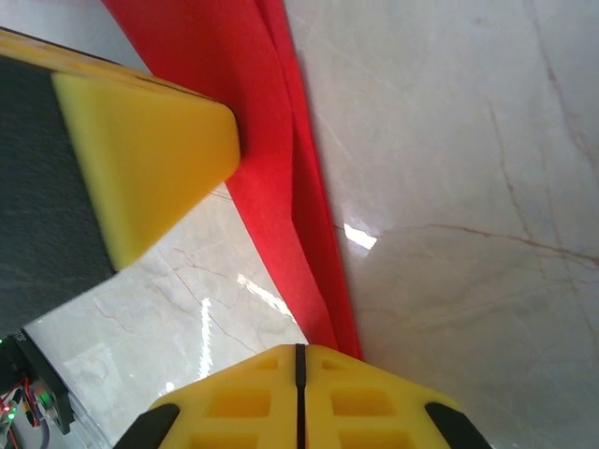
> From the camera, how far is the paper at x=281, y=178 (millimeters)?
85 millimetres.
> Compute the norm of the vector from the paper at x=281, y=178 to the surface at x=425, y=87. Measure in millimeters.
36 millimetres.
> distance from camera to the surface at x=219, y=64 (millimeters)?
87 millimetres.
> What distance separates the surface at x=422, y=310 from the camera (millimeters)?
76 millimetres.
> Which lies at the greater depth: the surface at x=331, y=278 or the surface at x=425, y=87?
The surface at x=331, y=278.
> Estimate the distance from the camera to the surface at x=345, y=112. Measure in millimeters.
73 millimetres.
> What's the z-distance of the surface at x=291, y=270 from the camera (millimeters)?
93 millimetres.
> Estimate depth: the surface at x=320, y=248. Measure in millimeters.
85 millimetres.
